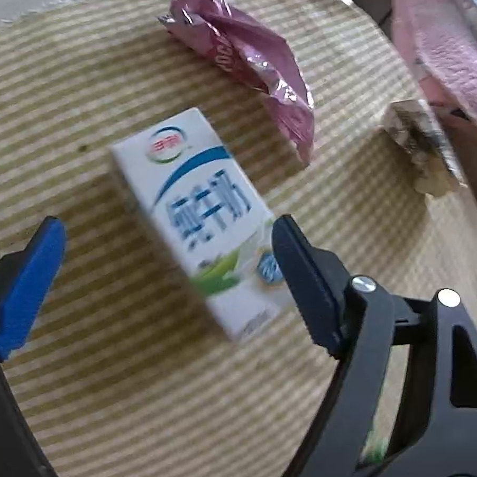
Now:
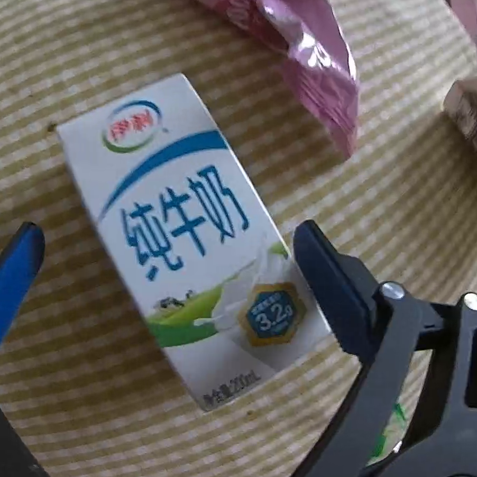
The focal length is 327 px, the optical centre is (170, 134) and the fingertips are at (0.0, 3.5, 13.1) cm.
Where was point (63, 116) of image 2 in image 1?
[93, 139]
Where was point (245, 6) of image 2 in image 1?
[229, 53]
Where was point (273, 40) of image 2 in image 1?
[249, 80]
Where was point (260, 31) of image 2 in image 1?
[240, 73]
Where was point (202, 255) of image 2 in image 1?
[223, 230]
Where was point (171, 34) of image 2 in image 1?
[171, 74]
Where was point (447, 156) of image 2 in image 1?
[385, 161]
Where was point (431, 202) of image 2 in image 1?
[375, 197]
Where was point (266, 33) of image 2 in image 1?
[244, 75]
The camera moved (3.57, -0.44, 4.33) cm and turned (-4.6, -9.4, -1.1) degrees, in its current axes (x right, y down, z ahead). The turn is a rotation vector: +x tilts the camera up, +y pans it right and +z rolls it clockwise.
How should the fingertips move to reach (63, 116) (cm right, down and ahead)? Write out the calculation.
Match in image 1: (93, 139)
Lens distortion: small
Without the rotation = (93, 139) rotated by (4.6, 9.4, 1.1) degrees = (148, 112)
Disparity in x = 148 - 63 = 85 px
Pixels from centre = 148 - 170 = -22 px
Depth = (focal length · move right - pixels from centre · move ahead) / disparity = (327 · 3.57 - (-22) · 4.33) / 85 = (1167.39 - (-95.26)) / 85 = 1262.65 / 85 = 14.9 cm
Right of the camera ≈ -5.1 cm
Down from the camera ≈ -0.9 cm
From the fingertips = (right, down, depth) - fingertips = (-5.1, -0.9, 14.9) - (0.0, 3.5, 13.1) = (-5.1, -4.4, 1.8) cm
If I closed now, would that point be between the fingertips? no
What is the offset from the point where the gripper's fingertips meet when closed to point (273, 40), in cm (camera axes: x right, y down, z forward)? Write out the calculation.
Match in image 1: (249, 80)
Lens distortion: small
Without the rotation = (249, 80) rotated by (4.6, 9.4, 1.1) degrees = (312, 51)
Disparity in x = 312 - 273 = 39 px
Pixels from centre = 312 - 170 = 142 px
Depth = (focal length · move right - pixels from centre · move ahead) / disparity = (327 · 3.57 - 142 · 4.33) / 39 = (1167.39 - 614.86) / 39 = 552.53 / 39 = 14.2 cm
Right of the camera ≈ 4.8 cm
Down from the camera ≈ -4.4 cm
From the fingertips = (right, down, depth) - fingertips = (4.8, -4.4, 14.2) - (0.0, 3.5, 13.1) = (4.8, -7.9, 1.1) cm
If I closed now, would that point be between the fingertips? no
